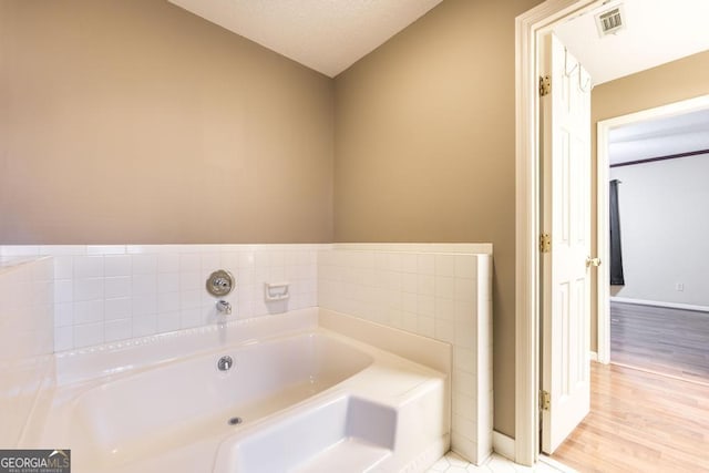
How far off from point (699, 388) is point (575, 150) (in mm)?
1968

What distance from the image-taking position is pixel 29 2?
1.34 m

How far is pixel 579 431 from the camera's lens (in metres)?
1.58

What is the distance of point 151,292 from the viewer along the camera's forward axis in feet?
5.18

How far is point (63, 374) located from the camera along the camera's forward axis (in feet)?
4.44

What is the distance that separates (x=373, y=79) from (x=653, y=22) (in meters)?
1.73

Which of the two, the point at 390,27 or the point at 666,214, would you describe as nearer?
the point at 390,27

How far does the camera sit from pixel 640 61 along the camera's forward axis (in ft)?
7.09

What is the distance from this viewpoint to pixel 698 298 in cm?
425

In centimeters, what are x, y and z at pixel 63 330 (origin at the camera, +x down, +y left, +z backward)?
(45, 138, -137)

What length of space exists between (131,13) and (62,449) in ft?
6.68

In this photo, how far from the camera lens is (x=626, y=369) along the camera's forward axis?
91.9 inches

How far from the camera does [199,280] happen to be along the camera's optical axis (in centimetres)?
174

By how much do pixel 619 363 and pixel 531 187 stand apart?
224 centimetres

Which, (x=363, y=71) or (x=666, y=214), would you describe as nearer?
(x=363, y=71)

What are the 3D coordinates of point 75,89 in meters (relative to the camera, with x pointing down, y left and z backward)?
(-0.73, 1.38, -1.43)

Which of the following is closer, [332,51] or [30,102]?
[30,102]

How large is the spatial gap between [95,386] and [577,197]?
2.63m

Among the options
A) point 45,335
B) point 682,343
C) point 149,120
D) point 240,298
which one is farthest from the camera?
point 682,343

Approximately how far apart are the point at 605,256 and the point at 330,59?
9.12 feet

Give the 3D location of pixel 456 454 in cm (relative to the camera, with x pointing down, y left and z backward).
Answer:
(104, -49, -138)

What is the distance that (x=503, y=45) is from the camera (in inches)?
56.0

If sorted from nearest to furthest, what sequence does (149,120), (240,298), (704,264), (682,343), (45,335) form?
(45,335) → (149,120) → (240,298) → (682,343) → (704,264)
